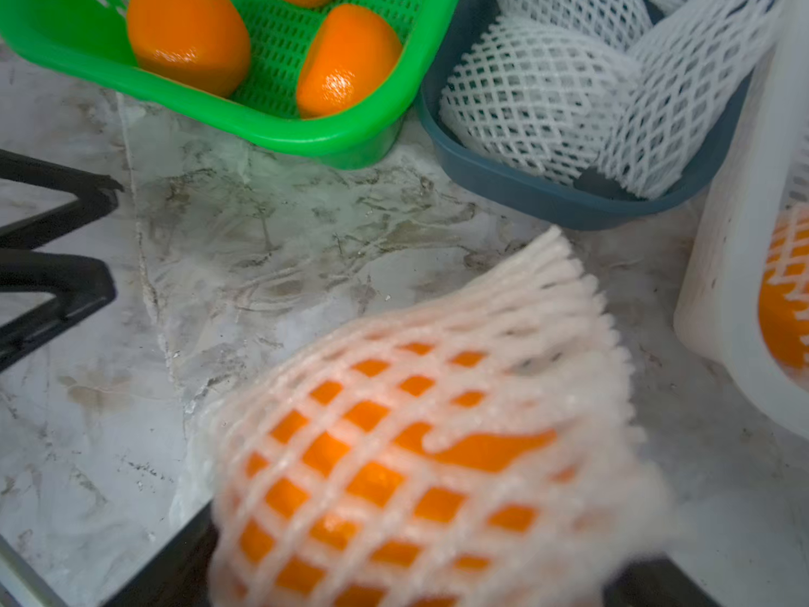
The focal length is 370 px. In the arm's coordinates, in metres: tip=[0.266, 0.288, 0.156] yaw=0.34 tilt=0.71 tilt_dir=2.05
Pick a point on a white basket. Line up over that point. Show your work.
White basket: at (715, 296)
Where the gripper would land: (438, 426)
Error right in the picture ≈ 0.105 m
Error up in the picture ≈ 0.054 m
Picture right, in the arm's axes = (cos(yaw), sin(yaw)) = (cos(0.34), sin(0.34)) = (0.943, 0.333)
Picture up, in the arm's axes = (-sin(yaw), cos(yaw)) = (-0.333, 0.943)
Move = error right * picture right + error up * picture up = 0.105 * (0.943, 0.333) + 0.054 * (-0.333, 0.943) = (0.081, 0.086) m
Goal = tip + move = (0.266, 0.288) + (0.081, 0.086) = (0.347, 0.374) m
Length of the move = sqrt(0.081^2 + 0.086^2) = 0.118 m
Lined up already (within 0.02 m)? 0.118 >= 0.02, so no
